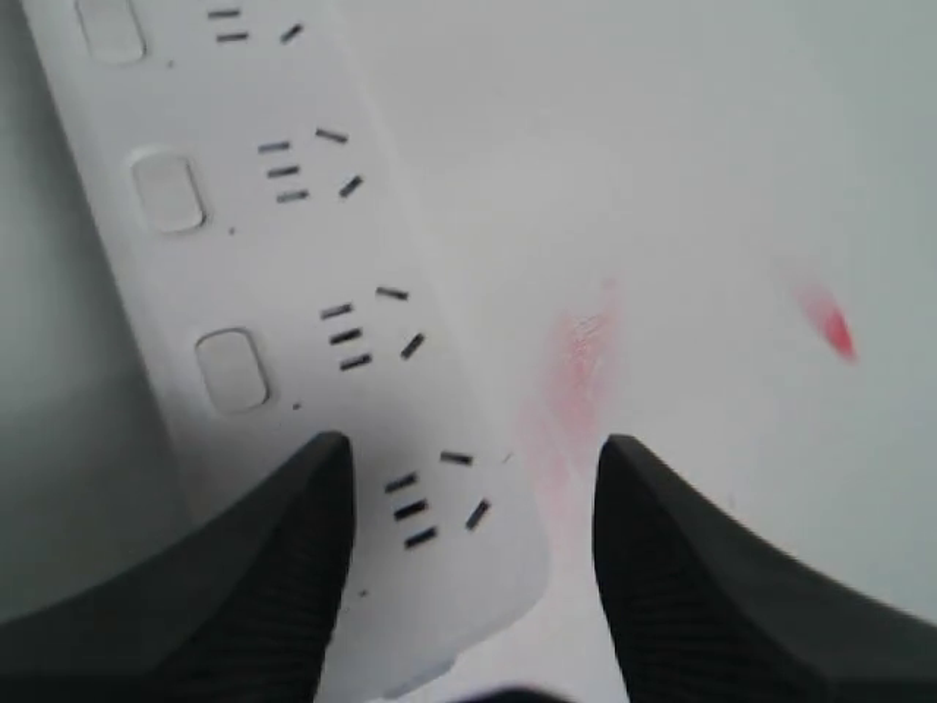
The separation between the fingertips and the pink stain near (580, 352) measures 11cm.
